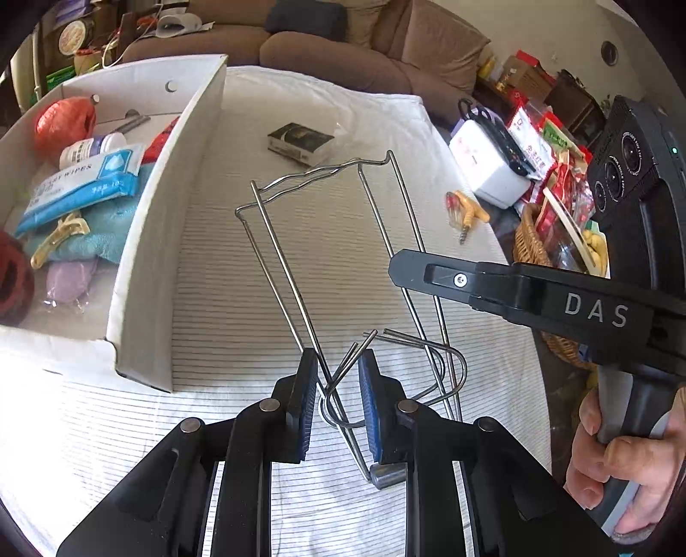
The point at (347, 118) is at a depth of 417 mm.
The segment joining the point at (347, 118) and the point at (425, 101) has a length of 785 mm.
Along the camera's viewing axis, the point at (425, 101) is 906 mm out.
